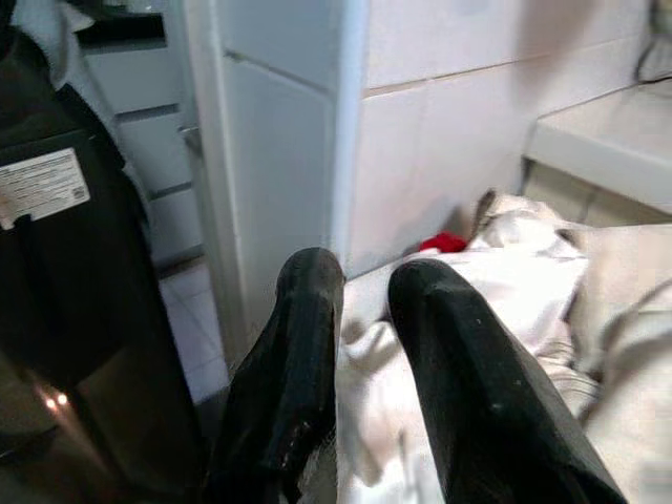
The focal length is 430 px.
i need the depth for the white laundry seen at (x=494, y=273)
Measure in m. It's 0.248 m away.
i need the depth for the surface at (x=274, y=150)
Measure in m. It's 0.299 m away.
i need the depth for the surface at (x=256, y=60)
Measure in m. It's 0.278 m away.
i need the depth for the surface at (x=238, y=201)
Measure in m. It's 0.376 m away.
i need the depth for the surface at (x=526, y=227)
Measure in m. It's 0.269 m away.
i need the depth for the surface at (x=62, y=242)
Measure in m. It's 0.369 m away.
